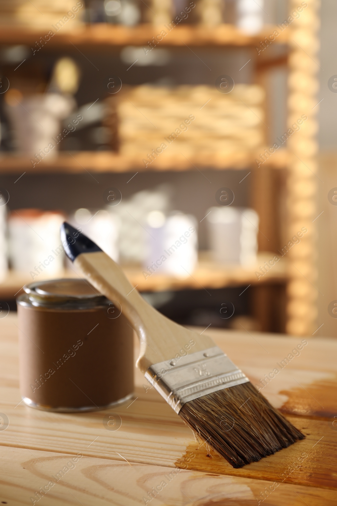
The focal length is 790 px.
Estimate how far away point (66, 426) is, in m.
0.527
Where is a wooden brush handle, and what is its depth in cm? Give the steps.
Pixel: (140, 313)
Endpoints: (80, 254), (185, 353)
Size in the image = √((185 - 80)² + (353 - 254)²) = 144 px
Real size ≈ 9.9 cm
Distance from the camera = focal length × real size / size in the image = 790 × 9.9 / 144 = 54.3 cm
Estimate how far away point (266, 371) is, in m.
0.640
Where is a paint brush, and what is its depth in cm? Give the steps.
Pixel: (188, 368)
Endpoints: (61, 226), (269, 453)
Size in the image = √((269 - 61)² + (453 - 226)²) = 308 px
Real size ≈ 20.3 cm
Distance from the camera = focal length × real size / size in the image = 790 × 20.3 / 308 = 52.1 cm
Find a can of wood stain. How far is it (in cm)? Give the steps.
Pixel: (73, 348)
Endpoints: (46, 281), (97, 409)
Size in the image = √((97 - 46)² + (409 - 281)²) = 138 px
Real size ≈ 9.6 cm
Distance from the camera = focal length × real size / size in the image = 790 × 9.6 / 138 = 55.0 cm
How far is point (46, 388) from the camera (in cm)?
55.0
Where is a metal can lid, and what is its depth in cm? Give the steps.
Pixel: (62, 292)
Endpoints: (24, 290), (105, 297)
Size in the image = √((105 - 24)² + (297 - 290)²) = 81 px
Real size ≈ 5.8 cm
Distance from the camera = focal length × real size / size in the image = 790 × 5.8 / 81 = 56.6 cm
